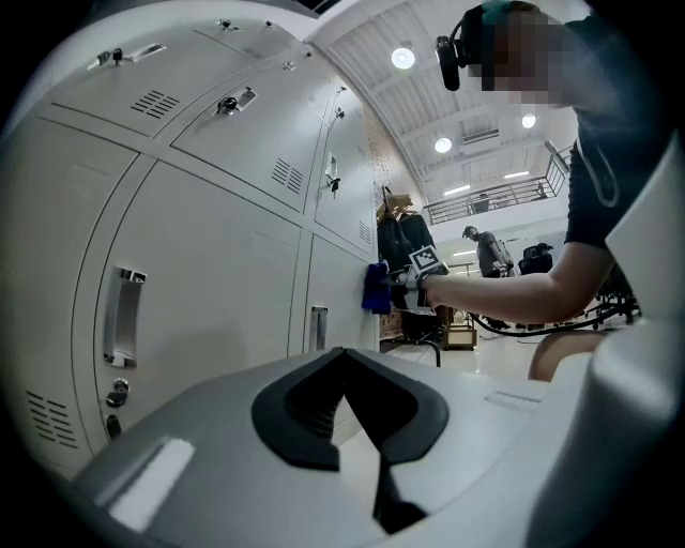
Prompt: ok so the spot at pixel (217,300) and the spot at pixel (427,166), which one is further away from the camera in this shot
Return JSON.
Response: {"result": "spot at pixel (427,166)"}

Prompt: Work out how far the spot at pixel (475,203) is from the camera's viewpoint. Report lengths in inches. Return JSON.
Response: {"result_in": 133.8}

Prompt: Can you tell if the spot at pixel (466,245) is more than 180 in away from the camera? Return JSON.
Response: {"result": false}

